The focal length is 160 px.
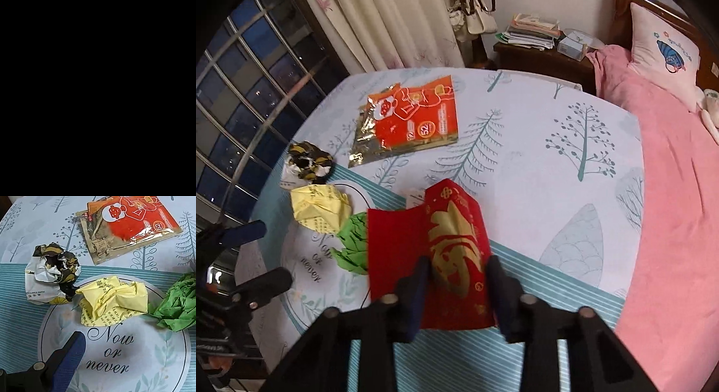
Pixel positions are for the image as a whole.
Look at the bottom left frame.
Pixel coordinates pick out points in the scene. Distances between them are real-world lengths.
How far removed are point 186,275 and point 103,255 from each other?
0.125 meters

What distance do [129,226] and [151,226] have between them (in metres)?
0.036

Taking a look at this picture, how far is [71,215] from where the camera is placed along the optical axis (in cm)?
29.5

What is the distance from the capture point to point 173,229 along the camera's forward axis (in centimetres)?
22.8

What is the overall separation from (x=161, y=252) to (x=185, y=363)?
164mm

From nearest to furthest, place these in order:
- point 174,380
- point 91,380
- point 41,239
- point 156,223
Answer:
point 174,380, point 91,380, point 156,223, point 41,239

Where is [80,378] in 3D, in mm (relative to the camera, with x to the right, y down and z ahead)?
(-28, 105, 184)

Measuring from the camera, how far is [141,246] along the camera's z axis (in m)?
0.233

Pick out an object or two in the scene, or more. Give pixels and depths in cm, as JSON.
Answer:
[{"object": "crumpled green paper", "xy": [181, 308], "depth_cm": 15.1}, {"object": "flat orange-red foil packet", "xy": [132, 225], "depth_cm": 23.4}, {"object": "crumpled yellow paper", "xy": [114, 303], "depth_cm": 17.2}, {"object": "tablecloth", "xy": [10, 323], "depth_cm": 23.4}]

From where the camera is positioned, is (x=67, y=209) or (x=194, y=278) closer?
(x=194, y=278)

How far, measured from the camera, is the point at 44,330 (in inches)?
8.53

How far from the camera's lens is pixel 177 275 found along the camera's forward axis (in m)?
0.204

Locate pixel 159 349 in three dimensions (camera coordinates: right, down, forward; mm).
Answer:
(72, 68, 175)

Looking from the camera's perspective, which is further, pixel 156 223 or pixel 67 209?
pixel 67 209

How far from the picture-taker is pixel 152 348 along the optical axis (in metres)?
0.178

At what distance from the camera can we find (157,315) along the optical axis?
169 millimetres

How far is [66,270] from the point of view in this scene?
0.632 ft

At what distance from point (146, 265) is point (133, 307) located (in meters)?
0.078
